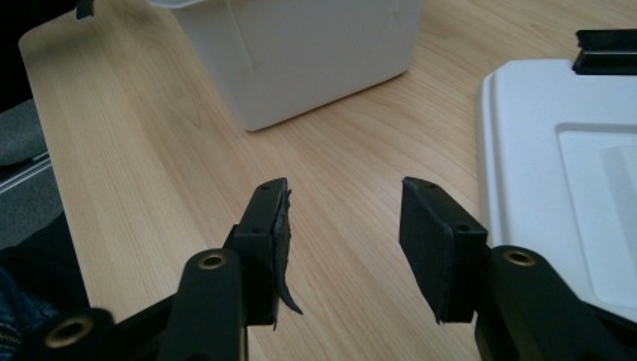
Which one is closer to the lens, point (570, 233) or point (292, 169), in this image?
point (570, 233)

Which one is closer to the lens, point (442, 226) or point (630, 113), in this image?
point (442, 226)

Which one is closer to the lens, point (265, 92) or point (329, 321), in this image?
point (329, 321)

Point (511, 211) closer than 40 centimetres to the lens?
yes

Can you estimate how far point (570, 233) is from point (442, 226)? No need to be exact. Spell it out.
fourteen centimetres

